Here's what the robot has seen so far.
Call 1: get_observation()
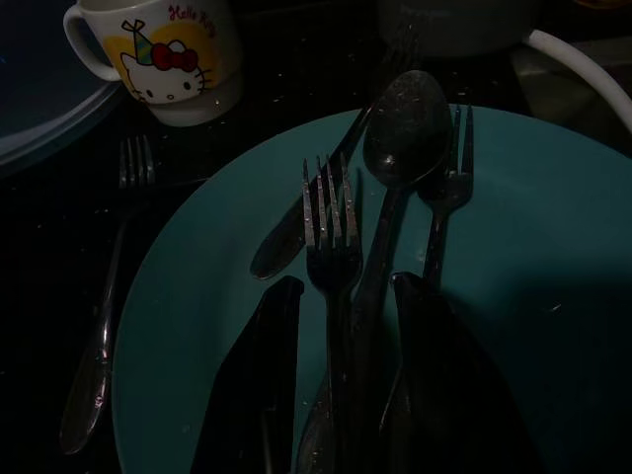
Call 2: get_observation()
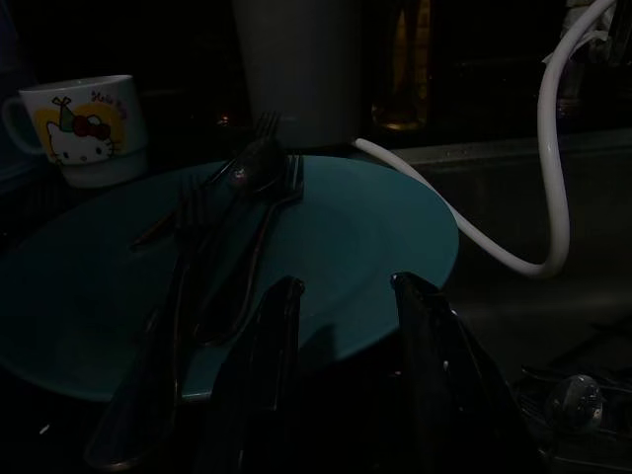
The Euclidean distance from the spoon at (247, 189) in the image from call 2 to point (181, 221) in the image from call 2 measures 0.049m.
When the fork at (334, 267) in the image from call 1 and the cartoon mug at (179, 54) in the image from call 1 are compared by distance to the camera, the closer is the fork.
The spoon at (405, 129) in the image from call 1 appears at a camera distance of 0.191m.
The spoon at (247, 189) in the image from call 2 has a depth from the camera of 0.261m.
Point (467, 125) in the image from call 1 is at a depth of 0.196m.
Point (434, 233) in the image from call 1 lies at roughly 0.172m from the camera.
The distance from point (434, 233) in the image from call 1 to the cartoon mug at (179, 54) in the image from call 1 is 0.178m.
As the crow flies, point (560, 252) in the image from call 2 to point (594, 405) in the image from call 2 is 0.188m.
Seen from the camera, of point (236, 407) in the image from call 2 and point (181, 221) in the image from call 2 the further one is point (181, 221) in the image from call 2.
